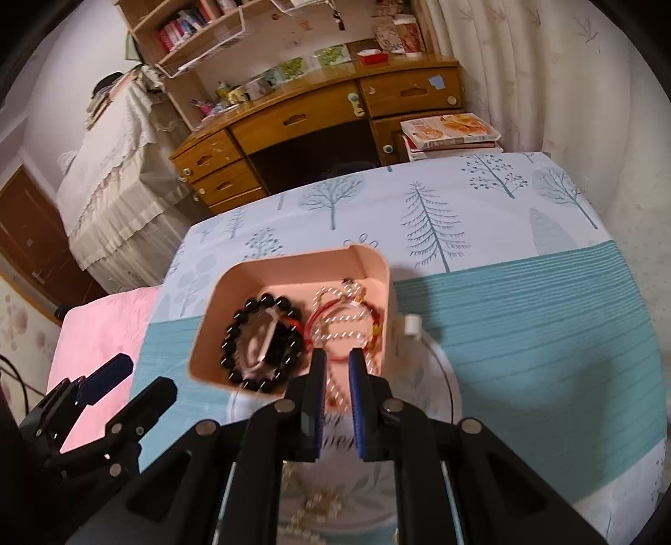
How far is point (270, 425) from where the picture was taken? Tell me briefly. Point (270, 425) sits 67 mm from the camera.
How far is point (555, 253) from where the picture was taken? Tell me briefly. Point (555, 253) sits 188 mm from the camera.
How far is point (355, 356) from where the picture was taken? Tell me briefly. Point (355, 356) sits 114 mm from the camera.
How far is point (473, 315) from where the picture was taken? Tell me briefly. Point (473, 315) sits 193 mm from the camera.
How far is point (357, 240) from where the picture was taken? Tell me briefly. Point (357, 240) sits 281 mm from the camera.
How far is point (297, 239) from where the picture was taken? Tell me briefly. Point (297, 239) sits 314 mm from the camera.
